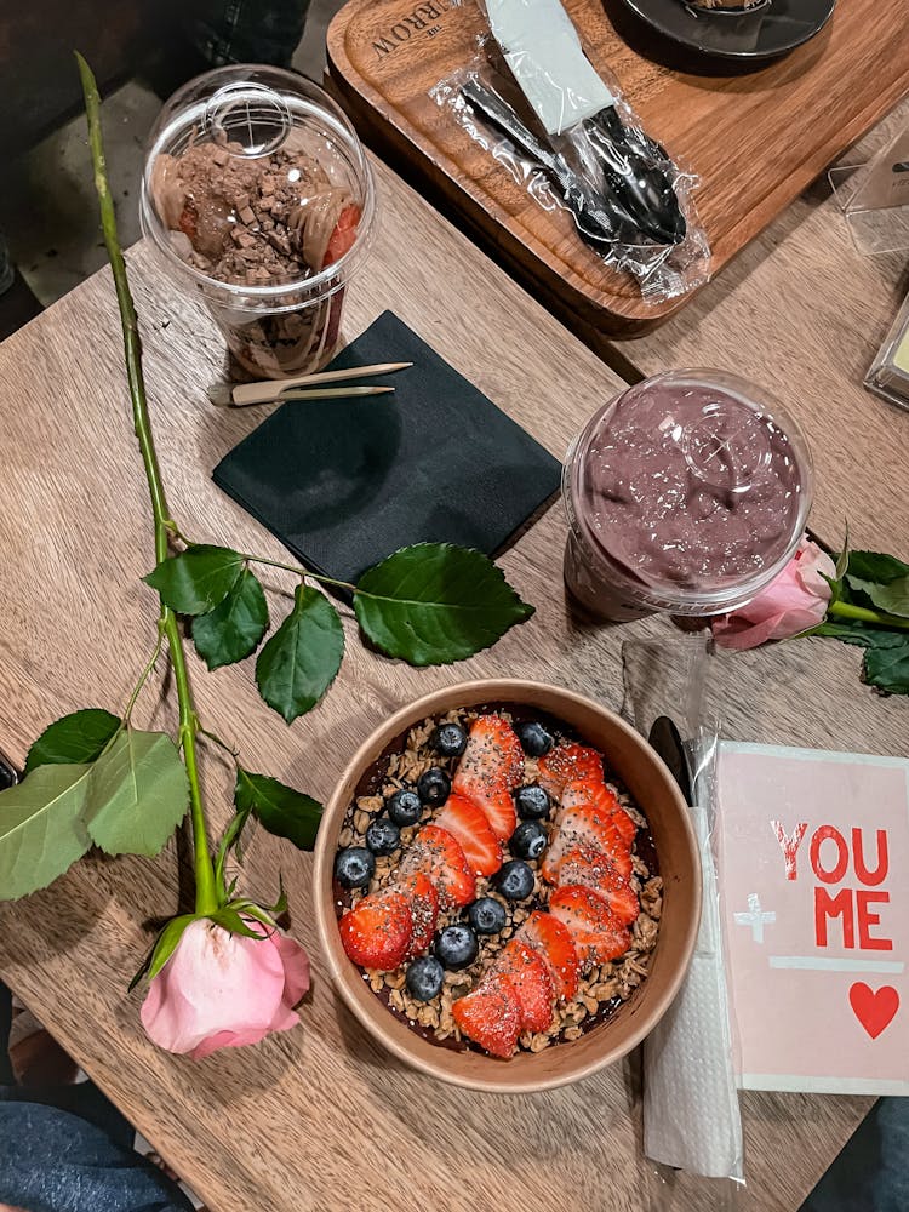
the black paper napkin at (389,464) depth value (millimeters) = 644
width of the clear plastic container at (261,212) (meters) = 0.095
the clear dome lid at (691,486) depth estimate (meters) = 0.578
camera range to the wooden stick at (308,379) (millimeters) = 642
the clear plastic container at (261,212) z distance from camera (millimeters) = 566
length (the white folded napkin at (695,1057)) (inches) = 5.9
